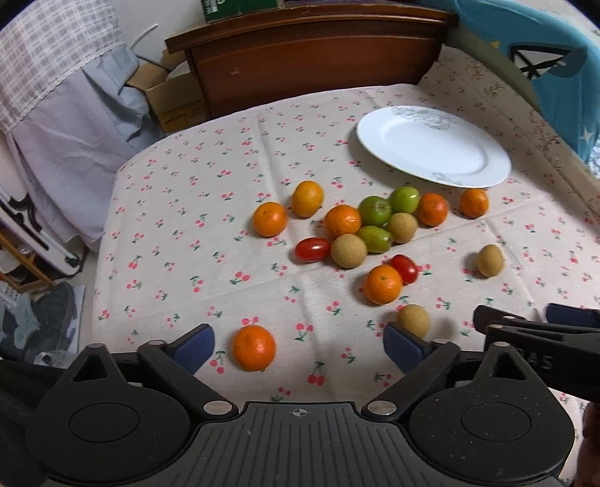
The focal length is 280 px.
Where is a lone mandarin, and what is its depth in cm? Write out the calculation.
Pixel: (253, 352)
Edges: (252, 324), (255, 371)
Size in the image = sqrt((255 - 252)^2 + (371 - 324)^2) = 47 px
Physical size ≈ 3.3 cm
Distance = focal length * physical size / size in the image = 280 * 3.3 / 47 = 19.7 cm
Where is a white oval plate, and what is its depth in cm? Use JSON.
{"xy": [431, 146], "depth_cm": 30.8}
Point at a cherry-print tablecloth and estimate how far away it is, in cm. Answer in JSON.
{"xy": [188, 232], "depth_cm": 27.9}
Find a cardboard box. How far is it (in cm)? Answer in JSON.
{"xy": [169, 97], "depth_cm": 49.0}
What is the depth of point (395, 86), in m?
0.407
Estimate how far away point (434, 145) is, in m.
0.309
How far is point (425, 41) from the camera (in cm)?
34.8
